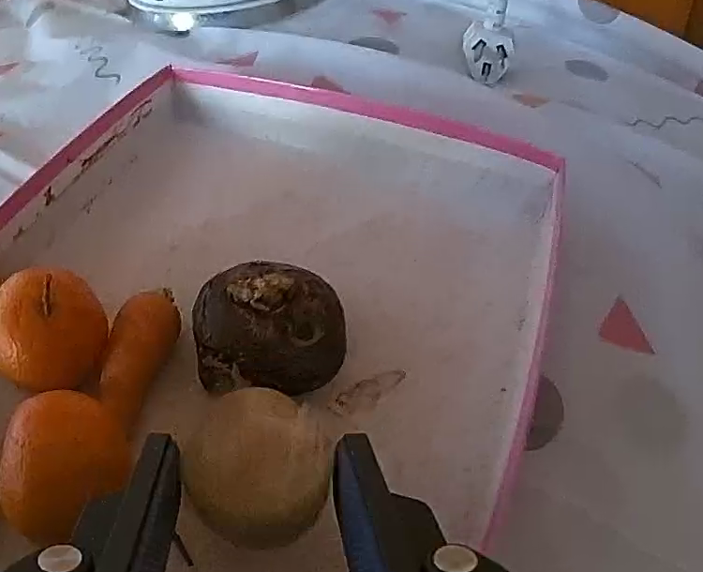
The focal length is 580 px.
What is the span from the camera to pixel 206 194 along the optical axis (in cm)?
23.2

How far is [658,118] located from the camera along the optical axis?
12.13 inches

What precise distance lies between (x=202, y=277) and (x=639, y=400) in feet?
0.538

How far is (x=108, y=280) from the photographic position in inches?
7.85

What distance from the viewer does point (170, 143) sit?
0.255 metres

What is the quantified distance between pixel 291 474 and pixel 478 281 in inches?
5.03

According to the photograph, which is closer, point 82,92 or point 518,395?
point 518,395

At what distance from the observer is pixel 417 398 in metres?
0.176

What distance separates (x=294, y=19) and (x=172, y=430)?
30.4cm

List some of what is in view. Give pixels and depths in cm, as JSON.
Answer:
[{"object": "pink-rimmed shallow box", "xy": [542, 299], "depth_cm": 17.2}, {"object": "pale round fruit", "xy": [261, 467], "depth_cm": 9.9}, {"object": "carrot", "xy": [137, 353], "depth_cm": 16.1}]

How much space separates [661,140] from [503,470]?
250 millimetres

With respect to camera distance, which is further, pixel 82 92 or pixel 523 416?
pixel 82 92

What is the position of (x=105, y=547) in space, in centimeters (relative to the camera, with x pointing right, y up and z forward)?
(-3.7, -4.1, 7.7)

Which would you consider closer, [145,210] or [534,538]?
[534,538]

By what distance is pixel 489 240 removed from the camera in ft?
0.728

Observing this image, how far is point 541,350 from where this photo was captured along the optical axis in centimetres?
15.6

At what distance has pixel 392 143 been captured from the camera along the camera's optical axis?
0.240m

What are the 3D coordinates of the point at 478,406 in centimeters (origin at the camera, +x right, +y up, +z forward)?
(4.0, -3.7, 17.5)
